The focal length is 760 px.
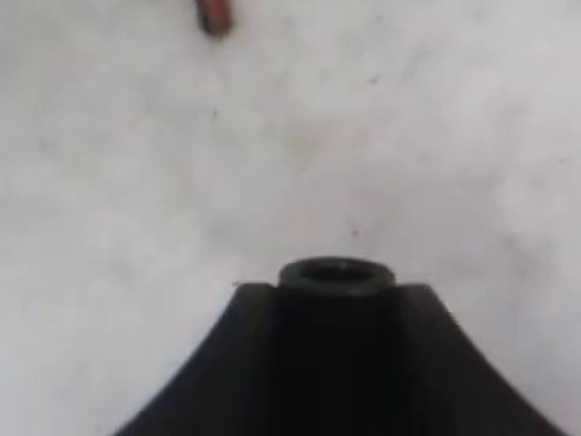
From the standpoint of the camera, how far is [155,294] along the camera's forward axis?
225 mm

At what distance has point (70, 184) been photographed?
219mm

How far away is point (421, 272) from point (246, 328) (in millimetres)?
139

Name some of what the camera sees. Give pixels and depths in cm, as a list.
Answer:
- black sleeve [334, 404]: 11.0 cm

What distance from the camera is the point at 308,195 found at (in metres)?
0.226

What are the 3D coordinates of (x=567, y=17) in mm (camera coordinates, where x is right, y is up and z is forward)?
(87, 62, 227)

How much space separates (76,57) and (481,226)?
130 mm

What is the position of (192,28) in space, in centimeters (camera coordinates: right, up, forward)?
(-2.8, 5.5, 21.6)

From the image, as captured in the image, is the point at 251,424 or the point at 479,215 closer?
the point at 251,424

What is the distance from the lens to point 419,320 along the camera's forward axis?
10.4 centimetres

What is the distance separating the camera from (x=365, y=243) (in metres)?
0.229

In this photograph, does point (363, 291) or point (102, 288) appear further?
point (102, 288)

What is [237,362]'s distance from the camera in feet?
0.305

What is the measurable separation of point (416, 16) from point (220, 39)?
6.0 centimetres

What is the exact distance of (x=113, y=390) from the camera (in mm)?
227

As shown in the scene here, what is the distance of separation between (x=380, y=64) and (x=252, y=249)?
67 mm

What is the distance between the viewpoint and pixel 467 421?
0.266ft

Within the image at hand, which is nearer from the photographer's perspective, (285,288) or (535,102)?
(285,288)
